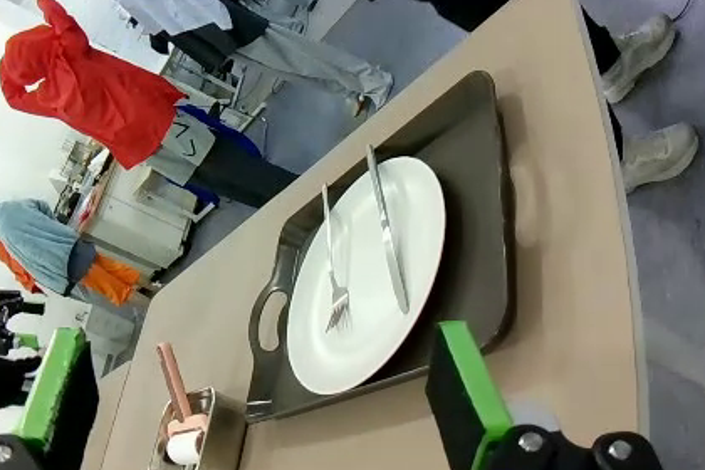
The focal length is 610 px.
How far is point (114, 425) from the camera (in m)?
1.23
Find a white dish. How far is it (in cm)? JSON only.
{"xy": [334, 360], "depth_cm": 58.3}
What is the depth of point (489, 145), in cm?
53.9
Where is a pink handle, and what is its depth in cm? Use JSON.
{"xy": [178, 396], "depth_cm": 76.2}
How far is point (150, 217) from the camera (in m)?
4.65
